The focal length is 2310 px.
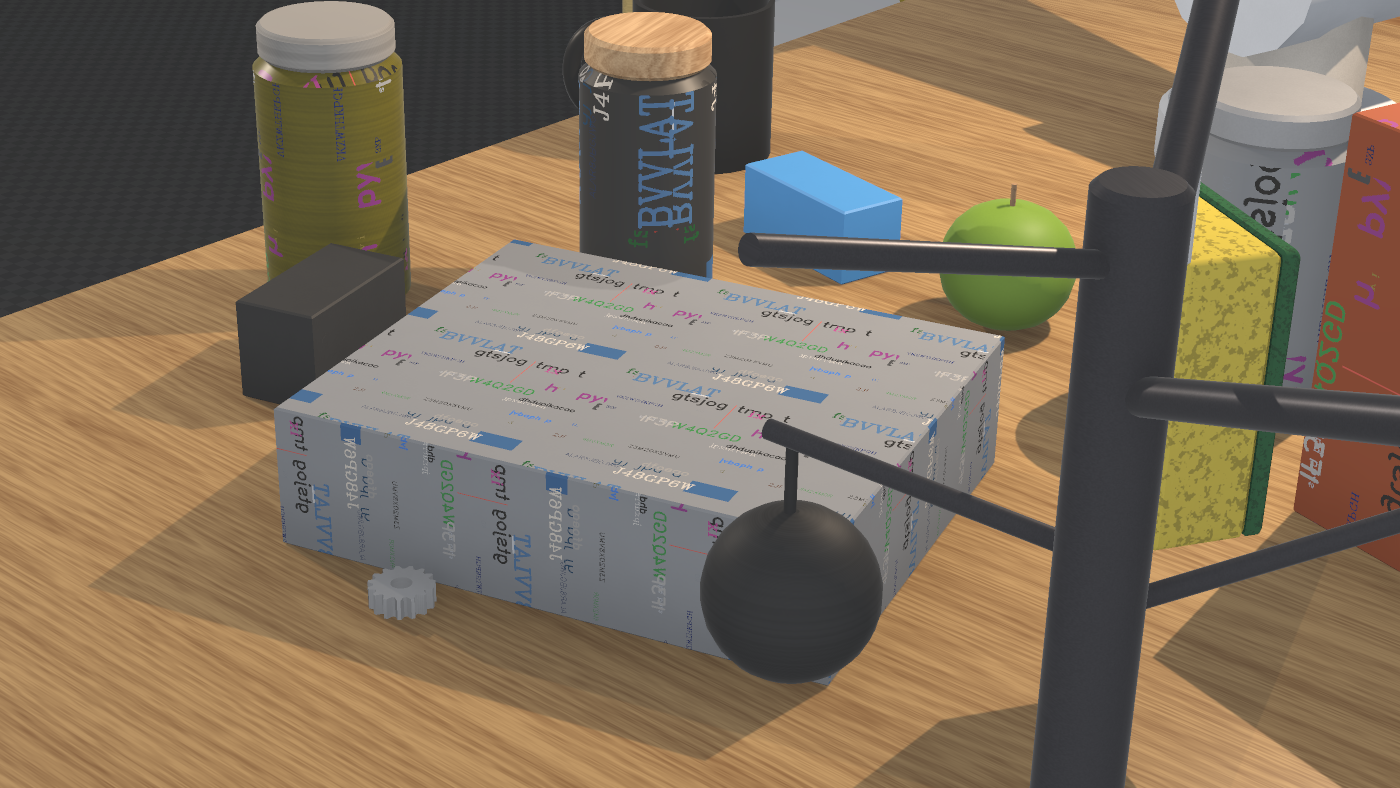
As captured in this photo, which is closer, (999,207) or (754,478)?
(754,478)

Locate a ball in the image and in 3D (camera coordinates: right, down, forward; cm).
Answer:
(791,592), at (2.4, 5.2, 60.8)

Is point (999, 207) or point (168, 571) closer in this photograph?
point (168, 571)

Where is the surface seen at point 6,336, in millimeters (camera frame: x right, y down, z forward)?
(-305, -25, 1016)

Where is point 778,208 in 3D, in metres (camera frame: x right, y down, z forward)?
(0.038, -0.089, 1.108)

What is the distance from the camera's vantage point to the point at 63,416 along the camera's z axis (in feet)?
3.110

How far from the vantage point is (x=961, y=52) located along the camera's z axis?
1.404m

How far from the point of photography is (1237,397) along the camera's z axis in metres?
0.487

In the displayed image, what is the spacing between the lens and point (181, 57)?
358.7 cm

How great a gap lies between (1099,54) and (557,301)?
1.947ft

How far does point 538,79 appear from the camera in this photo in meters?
3.522

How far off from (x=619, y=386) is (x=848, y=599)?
257 mm

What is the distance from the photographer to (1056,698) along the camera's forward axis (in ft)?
1.889

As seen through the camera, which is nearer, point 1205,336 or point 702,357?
point 1205,336

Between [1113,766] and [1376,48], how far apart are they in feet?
3.119

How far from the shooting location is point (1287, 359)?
37.03 inches

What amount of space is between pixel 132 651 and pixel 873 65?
0.717 m

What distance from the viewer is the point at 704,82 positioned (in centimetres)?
100.8
